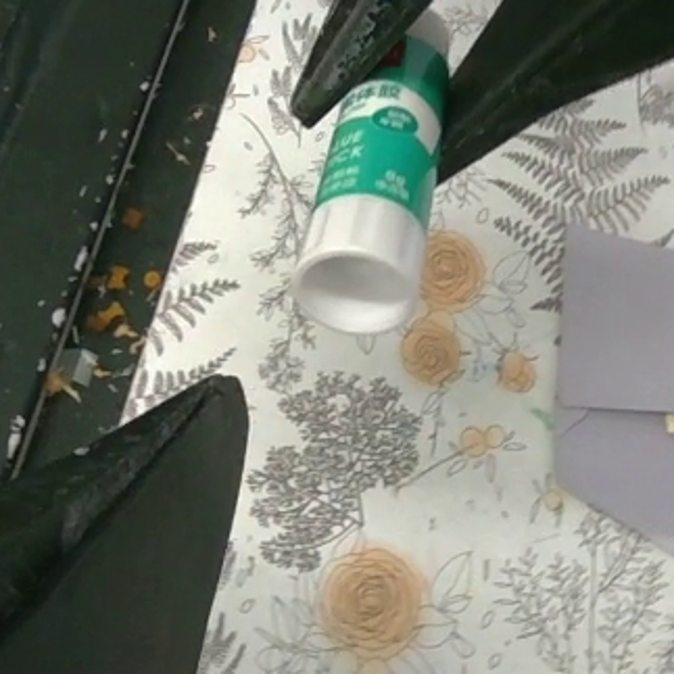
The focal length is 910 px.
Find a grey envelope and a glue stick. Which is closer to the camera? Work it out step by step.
Grey envelope: pixel (670, 314), depth ~ 44.1 cm
Glue stick: pixel (357, 274), depth ~ 13.6 cm
Depths: 13.6 < 44.1
Answer: glue stick
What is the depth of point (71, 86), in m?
0.39
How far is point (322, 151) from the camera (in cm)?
41.6
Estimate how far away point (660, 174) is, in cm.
47.4
